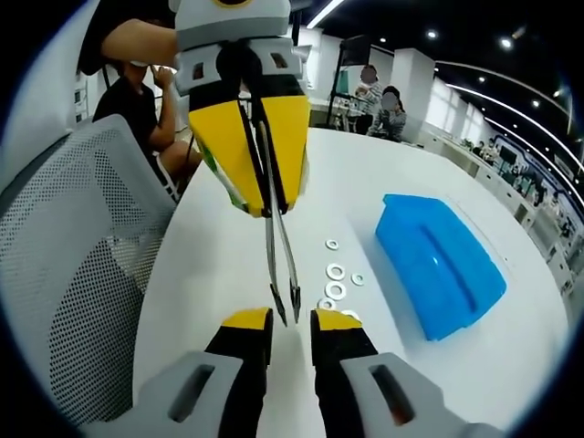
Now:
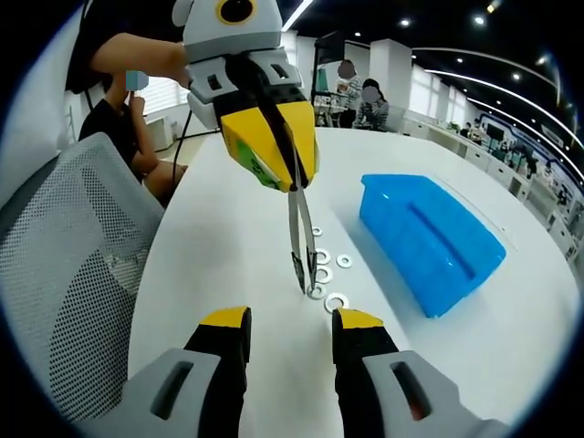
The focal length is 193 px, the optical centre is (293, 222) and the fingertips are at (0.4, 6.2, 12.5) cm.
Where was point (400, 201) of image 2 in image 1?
[415, 223]
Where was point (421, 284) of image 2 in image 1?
[426, 308]
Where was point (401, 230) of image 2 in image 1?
[412, 253]
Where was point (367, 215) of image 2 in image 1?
[383, 234]
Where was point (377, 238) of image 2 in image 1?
[391, 258]
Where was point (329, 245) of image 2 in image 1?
[345, 261]
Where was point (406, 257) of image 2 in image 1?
[415, 281]
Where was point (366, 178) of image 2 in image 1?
[387, 197]
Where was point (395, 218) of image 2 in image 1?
[408, 240]
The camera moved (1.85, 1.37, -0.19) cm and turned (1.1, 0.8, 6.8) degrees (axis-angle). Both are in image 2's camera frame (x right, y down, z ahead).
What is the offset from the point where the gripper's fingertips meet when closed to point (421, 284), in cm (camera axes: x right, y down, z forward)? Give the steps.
In image 1: (426, 308)
Lens distortion: too large to triangulate
Depth ≈ 13.3 cm
Right of the camera ≈ 11.0 cm
Down from the camera ≈ 5.3 cm
From the fingertips = (right, down, depth) - fingertips = (11.0, 5.3, 13.3) - (0.4, 6.2, 12.5) = (10.6, -0.9, 0.8) cm
Would the fingertips close on that exact spot? no
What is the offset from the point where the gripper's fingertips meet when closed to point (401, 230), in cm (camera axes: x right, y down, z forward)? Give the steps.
In image 1: (412, 253)
Lens distortion: too large to triangulate
Depth ≈ 15.6 cm
Right of the camera ≈ 9.8 cm
Down from the camera ≈ 0.7 cm
From the fingertips = (right, down, depth) - fingertips = (9.8, 0.7, 15.6) - (0.4, 6.2, 12.5) = (9.4, -5.5, 3.1) cm
Would the fingertips close on that exact spot? no
